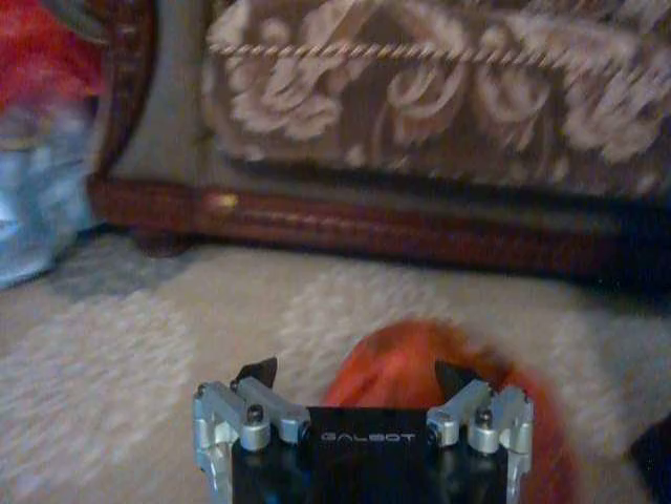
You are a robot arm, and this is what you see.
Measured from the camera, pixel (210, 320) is 73.3 cm away.
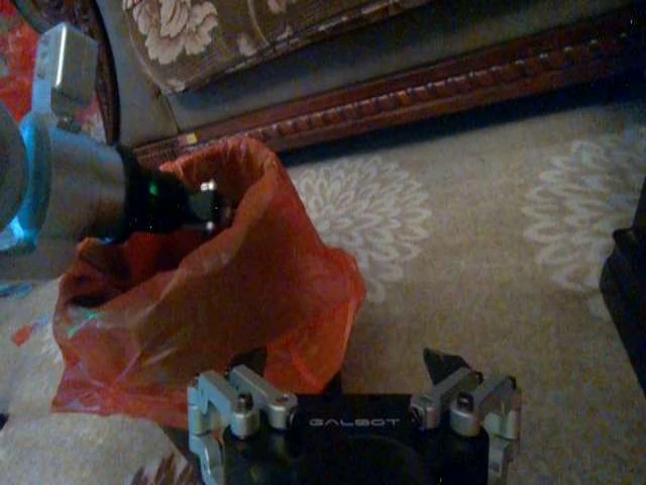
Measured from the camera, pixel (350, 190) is 78.4 cm away.
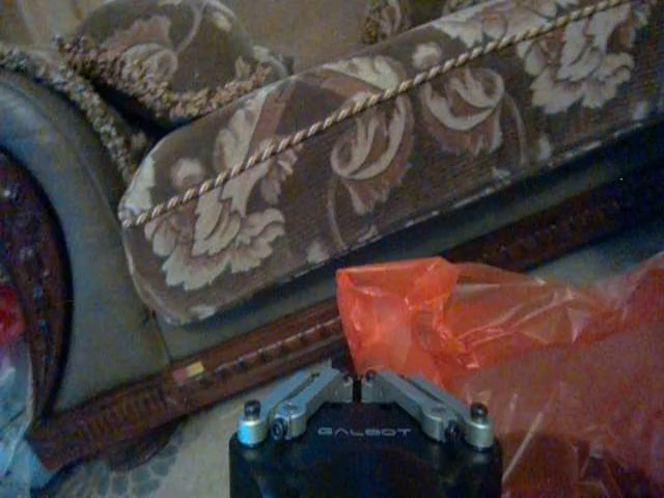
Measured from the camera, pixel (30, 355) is 56.1 cm away.
